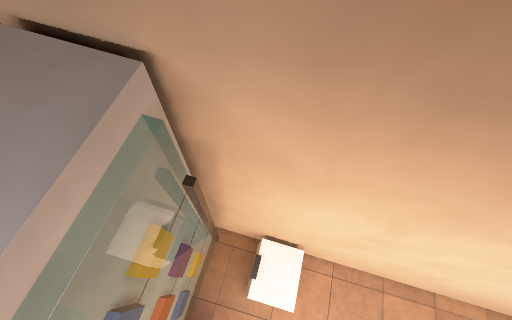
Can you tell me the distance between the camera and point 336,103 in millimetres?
573

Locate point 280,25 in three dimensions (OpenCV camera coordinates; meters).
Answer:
(0.046, -0.254, 0.442)

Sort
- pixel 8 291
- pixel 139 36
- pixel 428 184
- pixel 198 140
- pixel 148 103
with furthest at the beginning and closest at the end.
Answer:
pixel 198 140 → pixel 428 184 → pixel 148 103 → pixel 139 36 → pixel 8 291

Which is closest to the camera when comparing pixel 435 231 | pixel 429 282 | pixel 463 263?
pixel 435 231

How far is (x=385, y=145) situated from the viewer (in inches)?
25.90

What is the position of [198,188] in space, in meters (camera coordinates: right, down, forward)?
(-0.213, 0.106, 0.870)

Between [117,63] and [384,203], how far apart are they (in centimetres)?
104.3

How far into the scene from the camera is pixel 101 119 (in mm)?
478

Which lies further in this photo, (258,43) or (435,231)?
(435,231)

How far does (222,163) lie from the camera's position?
1072mm

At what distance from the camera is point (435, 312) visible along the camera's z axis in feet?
7.957

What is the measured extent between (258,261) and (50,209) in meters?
1.871

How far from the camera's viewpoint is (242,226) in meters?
2.219

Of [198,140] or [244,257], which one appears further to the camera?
[244,257]

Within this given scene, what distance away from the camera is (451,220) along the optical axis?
945 millimetres

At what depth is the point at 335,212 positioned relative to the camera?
4.014 ft

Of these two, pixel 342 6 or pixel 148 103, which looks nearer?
pixel 342 6

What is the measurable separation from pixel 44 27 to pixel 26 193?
0.492 metres

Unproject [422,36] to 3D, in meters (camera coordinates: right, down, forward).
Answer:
(0.279, -0.207, 0.393)

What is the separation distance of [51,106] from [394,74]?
69.8cm

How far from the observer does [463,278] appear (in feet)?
5.494

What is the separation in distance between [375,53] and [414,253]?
1511mm

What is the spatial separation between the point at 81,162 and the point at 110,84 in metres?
0.183
